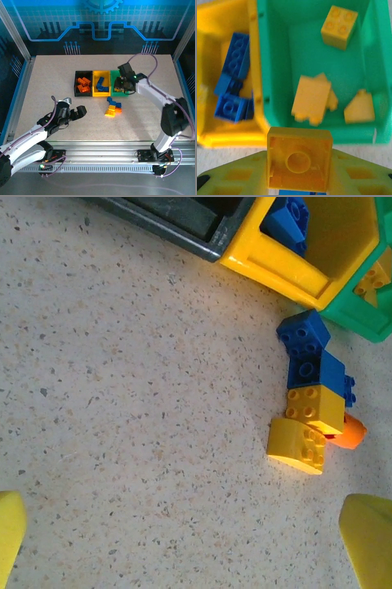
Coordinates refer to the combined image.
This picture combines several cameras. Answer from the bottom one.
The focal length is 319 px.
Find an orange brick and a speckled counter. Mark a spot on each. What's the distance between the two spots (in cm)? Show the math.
Orange brick: pixel (352, 434), depth ≈ 28.4 cm
Speckled counter: pixel (95, 401), depth ≈ 17.6 cm
Offset in the image plane ≈ 20.5 cm
Depth offset = 28.4 − 17.6 = 10.8 cm
Total distance = √(offset in the image plane² + depth offset²) = √(20.5² + 10.8²) = 23.2 cm
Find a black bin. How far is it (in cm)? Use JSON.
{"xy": [161, 217], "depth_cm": 17.9}
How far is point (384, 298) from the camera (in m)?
0.339
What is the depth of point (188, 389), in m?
0.216
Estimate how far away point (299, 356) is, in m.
0.283
